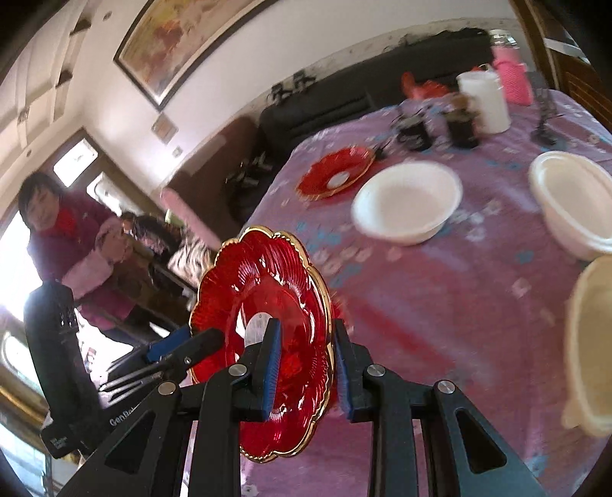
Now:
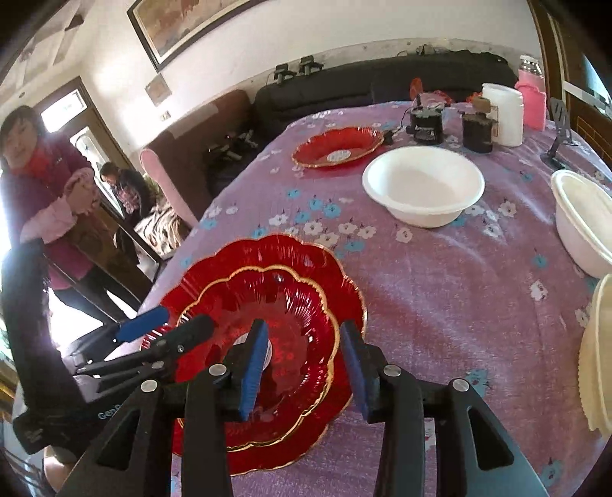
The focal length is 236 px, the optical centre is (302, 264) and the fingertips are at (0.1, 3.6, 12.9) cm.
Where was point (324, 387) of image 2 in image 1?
[326, 391]
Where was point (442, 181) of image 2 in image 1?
[427, 193]
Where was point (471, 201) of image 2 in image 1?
[450, 212]
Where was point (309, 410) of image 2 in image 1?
[317, 416]
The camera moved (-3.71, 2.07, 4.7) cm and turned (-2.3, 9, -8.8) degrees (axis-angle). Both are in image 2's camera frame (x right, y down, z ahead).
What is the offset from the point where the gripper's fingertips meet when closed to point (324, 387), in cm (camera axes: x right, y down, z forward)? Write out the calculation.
Match in image 1: (326, 391)
Lens distortion: large, but it mostly cancels out here
Corrected for the turn = (326, 391) rotated by (2.3, -9, 8.8) degrees = (270, 379)
Parallax in x = 270 - 324 = -54 px
Pixels from centre = 270 - 302 = -32 px
Depth = (focal length * move right - pixels from centre * move ahead) / parallax = (236 * (-3.71) - (-32) * 4.7) / (-54) = (-875.56 - (-150.4)) / (-54) = -725.16 / (-54) = 13.4 cm
Right of the camera ≈ 1.4 cm
Down from the camera ≈ 7.8 cm
Offset = (right, down, depth) - fingertips = (1.4, 7.8, 13.4) - (0.1, 3.6, 12.9) = (1.3, 4.2, 0.5) cm
Between the fingers? no
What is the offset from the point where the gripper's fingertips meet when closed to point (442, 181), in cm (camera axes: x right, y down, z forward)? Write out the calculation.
Match in image 1: (427, 193)
Lens distortion: too large to triangulate
Estimated depth ≈ 23.9 cm
Right of the camera ≈ 17.3 cm
Down from the camera ≈ -10.2 cm
Offset = (right, down, depth) - fingertips = (17.3, -10.2, 23.9) - (0.1, 3.6, 12.9) = (17.2, -13.8, 11.0) cm
Between the fingers? no
